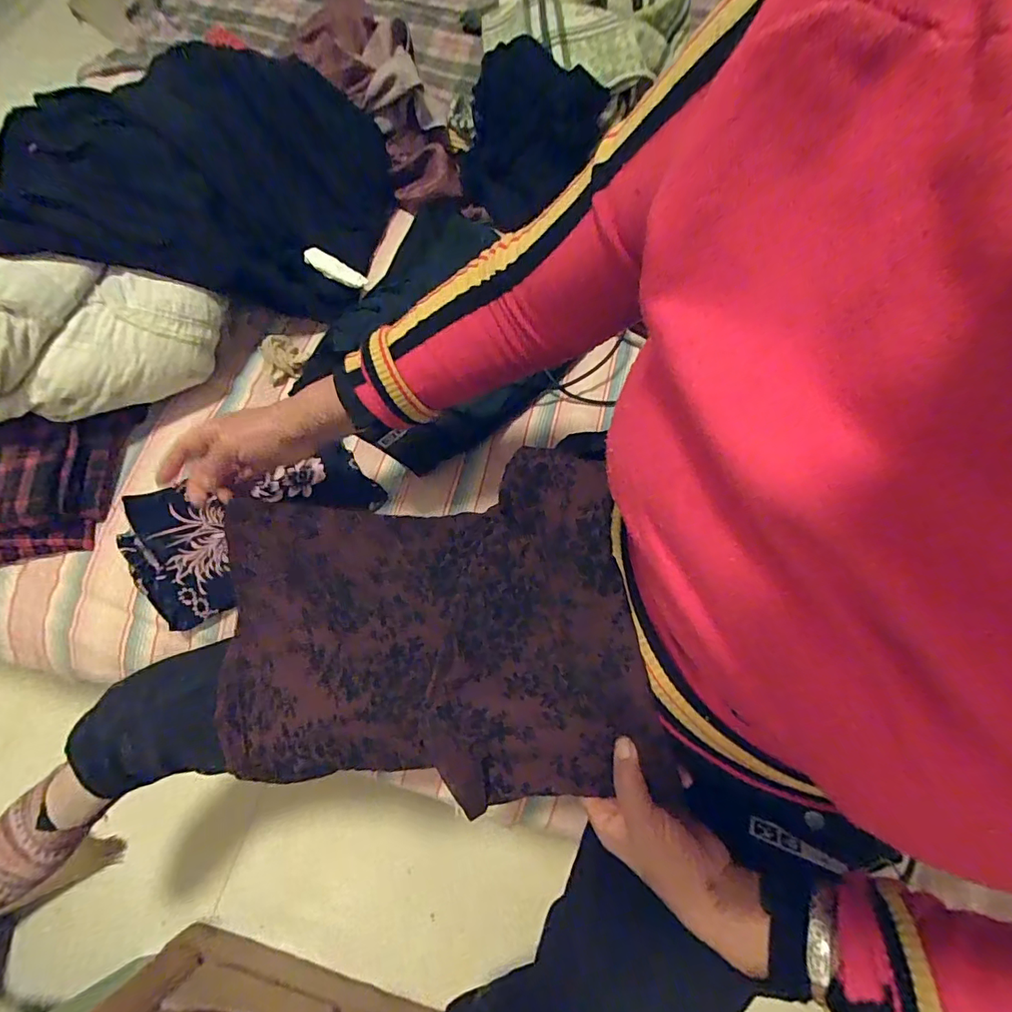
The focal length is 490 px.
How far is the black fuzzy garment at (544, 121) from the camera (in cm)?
68.4
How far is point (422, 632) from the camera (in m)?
0.333
